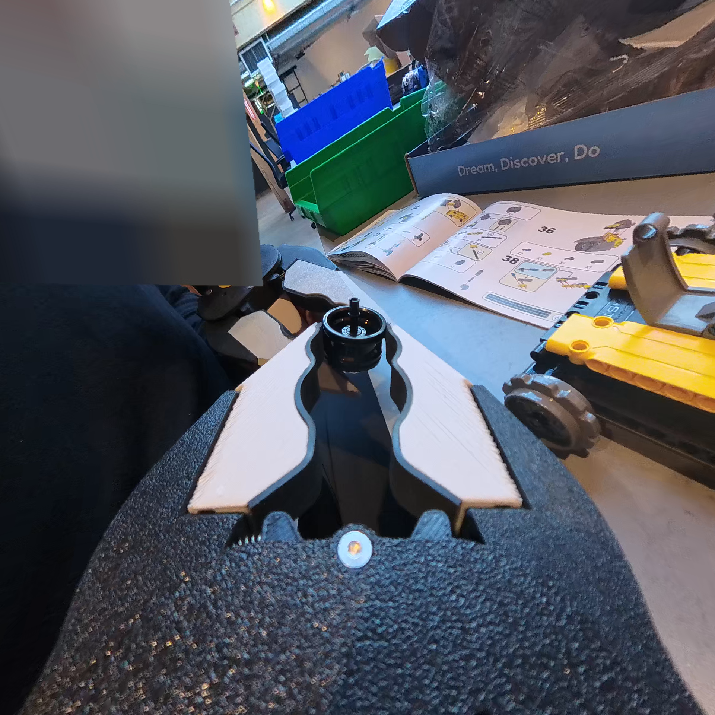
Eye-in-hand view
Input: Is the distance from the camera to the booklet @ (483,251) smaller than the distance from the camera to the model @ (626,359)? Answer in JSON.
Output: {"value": false}
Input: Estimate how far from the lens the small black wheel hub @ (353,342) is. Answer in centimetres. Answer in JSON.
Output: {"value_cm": 13.3}
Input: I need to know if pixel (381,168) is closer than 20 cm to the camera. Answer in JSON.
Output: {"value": false}
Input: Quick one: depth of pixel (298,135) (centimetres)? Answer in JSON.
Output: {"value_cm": 72.1}
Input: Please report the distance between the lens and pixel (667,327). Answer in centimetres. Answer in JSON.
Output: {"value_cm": 11.3}
